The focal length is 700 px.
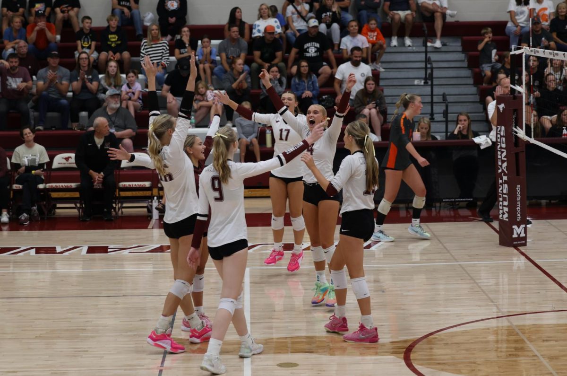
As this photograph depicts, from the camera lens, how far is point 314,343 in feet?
21.3

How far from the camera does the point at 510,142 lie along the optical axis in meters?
9.80

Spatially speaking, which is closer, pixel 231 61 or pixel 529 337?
pixel 529 337

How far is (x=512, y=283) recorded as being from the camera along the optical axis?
8.27m

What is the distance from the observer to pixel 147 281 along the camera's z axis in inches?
343

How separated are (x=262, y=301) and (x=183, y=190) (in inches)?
83.2

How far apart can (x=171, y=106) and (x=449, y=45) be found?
25.0 feet

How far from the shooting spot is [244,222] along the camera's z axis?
5.85 meters

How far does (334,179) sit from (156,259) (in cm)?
433

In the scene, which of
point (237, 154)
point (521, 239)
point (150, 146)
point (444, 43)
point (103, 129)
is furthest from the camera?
point (444, 43)

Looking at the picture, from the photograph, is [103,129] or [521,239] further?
[103,129]

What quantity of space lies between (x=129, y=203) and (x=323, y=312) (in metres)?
6.88

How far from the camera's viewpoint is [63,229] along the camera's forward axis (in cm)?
1211

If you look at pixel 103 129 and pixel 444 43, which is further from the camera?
pixel 444 43

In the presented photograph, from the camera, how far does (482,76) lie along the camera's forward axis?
1712 cm

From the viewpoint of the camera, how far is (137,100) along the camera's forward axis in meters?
15.5

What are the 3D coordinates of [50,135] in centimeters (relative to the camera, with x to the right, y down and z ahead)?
(-497, -111, 1490)

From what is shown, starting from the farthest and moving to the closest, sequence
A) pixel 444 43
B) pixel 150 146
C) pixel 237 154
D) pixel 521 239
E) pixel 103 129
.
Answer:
pixel 444 43 → pixel 237 154 → pixel 103 129 → pixel 521 239 → pixel 150 146

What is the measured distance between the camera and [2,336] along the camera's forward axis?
6812 mm

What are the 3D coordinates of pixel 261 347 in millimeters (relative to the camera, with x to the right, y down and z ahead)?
(-202, 1437, 6277)

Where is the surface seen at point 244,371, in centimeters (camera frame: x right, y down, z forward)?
(-33, 153, 585)

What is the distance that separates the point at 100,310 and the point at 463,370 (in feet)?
12.9

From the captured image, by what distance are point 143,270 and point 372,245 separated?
3.40m
